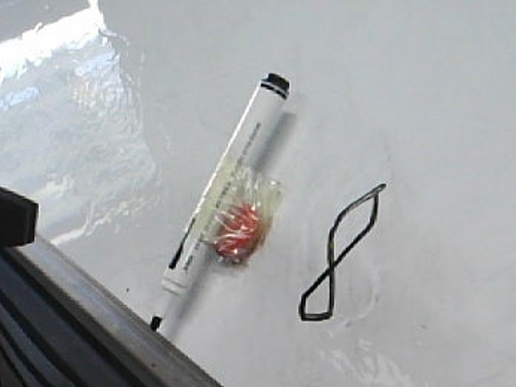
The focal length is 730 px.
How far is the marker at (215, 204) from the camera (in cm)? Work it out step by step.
Physical size ≈ 14.6 cm
Endpoints: (152, 329), (281, 76)
Apparent size = √((281 - 152)² + (329 - 76)²) = 284 px
Distance from the camera = focal length · physical size / apparent size = 730 · 14.6 / 284 = 37.5 cm
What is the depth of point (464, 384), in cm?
27.4
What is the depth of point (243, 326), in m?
0.351
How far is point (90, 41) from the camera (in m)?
0.569
